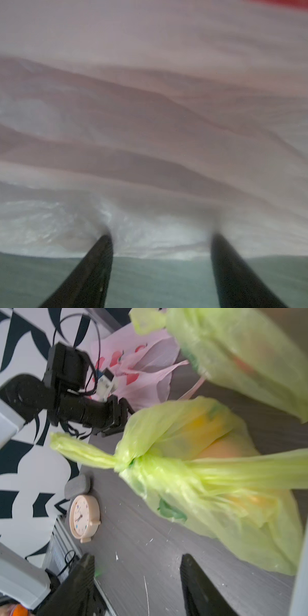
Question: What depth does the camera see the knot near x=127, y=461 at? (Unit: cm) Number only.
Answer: 19.5

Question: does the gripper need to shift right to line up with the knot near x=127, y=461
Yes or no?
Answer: no

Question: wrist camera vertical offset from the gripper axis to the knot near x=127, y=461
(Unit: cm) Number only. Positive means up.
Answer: 0.3

